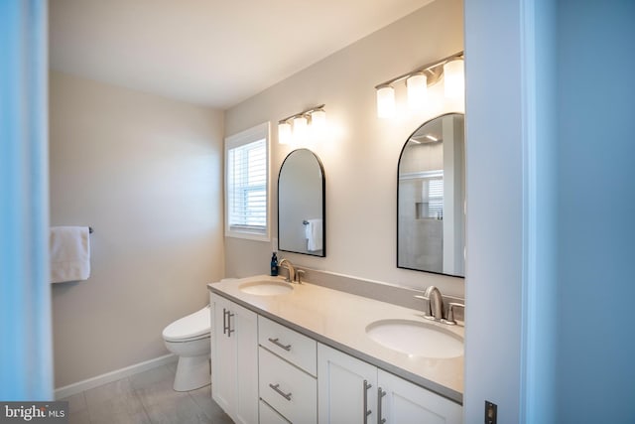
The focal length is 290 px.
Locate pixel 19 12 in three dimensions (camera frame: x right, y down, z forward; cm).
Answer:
(-27, -18, 27)

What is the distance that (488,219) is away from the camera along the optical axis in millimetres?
705

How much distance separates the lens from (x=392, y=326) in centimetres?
140

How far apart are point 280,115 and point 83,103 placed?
153cm

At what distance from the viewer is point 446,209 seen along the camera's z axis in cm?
143

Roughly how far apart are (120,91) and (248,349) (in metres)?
2.33

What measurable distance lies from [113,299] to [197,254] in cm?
75

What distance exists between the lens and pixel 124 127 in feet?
8.19

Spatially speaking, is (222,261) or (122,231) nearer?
(122,231)

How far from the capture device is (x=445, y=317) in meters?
1.35

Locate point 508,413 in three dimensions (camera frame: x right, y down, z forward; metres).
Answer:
(0.44, 0.46, 0.67)

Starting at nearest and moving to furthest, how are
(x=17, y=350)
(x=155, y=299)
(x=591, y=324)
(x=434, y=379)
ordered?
(x=17, y=350), (x=591, y=324), (x=434, y=379), (x=155, y=299)

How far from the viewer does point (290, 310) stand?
59.6 inches

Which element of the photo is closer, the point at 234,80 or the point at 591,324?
the point at 591,324

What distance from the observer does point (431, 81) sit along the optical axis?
4.82 feet

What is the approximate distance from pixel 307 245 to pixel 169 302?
1.53 meters

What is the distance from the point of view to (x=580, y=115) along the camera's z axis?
75 cm

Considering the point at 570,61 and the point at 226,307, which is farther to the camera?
the point at 226,307

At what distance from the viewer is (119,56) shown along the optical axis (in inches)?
78.7

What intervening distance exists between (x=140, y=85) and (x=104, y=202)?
101cm

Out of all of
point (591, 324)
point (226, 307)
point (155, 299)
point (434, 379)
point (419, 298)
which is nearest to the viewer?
point (591, 324)

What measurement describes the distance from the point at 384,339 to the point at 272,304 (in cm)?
62

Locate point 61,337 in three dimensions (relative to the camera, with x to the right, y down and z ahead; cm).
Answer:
(-193, 94, 222)
